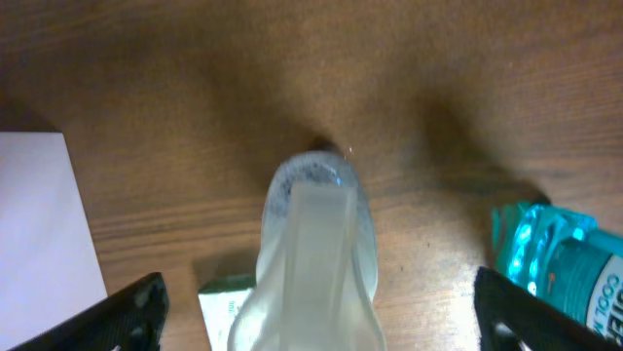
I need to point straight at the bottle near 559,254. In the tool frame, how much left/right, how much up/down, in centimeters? 14.2 cm right; 4.5 cm down.
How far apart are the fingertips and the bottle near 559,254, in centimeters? 16.6 cm.
